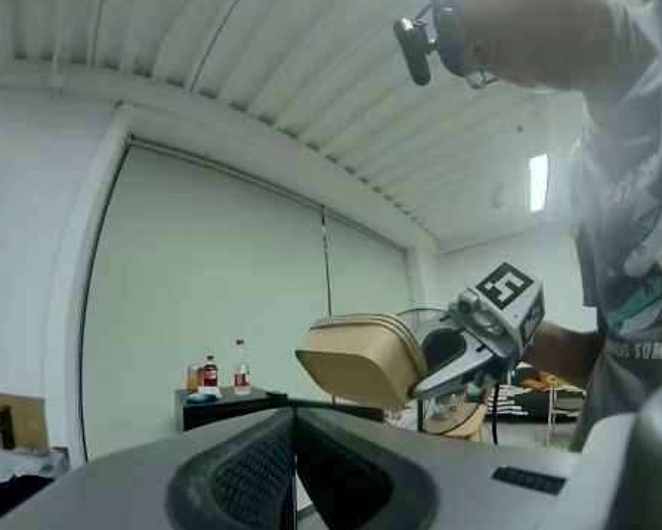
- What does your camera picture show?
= It shows a person in a grey printed shirt using a hand-held gripper with a tan container at its tip, in a pale room with bottles in the background.
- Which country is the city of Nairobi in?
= Nairobi is in Kenya.
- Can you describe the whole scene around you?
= I'm in a pale room with a ribbed white ceiling and large pale blinds or panels along one wall. A person on the right is using a hand-held gripper with a black and white marker on it, and a tan container is at its tip. Some bottles stand on a dark surface in the background, and dark gripper fingers are at the bottom of my view.
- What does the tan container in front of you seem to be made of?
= Paper or cardboard.
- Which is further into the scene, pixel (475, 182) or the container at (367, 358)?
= pixel (475, 182)
